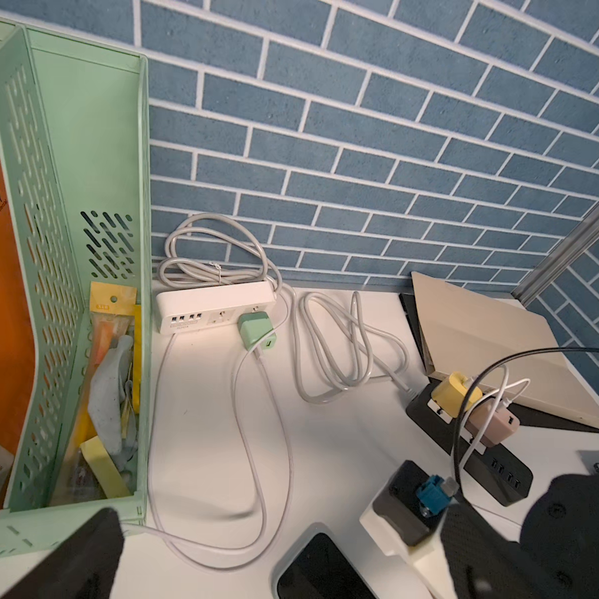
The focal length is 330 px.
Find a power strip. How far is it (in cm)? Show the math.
Pixel: (198, 308)
Edge pixels: (212, 286), (218, 325)
Size in pixels = sqrt((218 - 212)^2 + (325 - 286)^2) = 39 px
True size: about 5.2 cm
Depth = focal length * true size / size in pixels = 330 * 5.2 / 39 = 44.0 cm
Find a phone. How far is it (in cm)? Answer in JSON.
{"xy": [321, 575], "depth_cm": 31.7}
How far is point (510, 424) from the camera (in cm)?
39.6
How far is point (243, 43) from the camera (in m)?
0.346
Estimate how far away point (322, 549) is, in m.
0.332
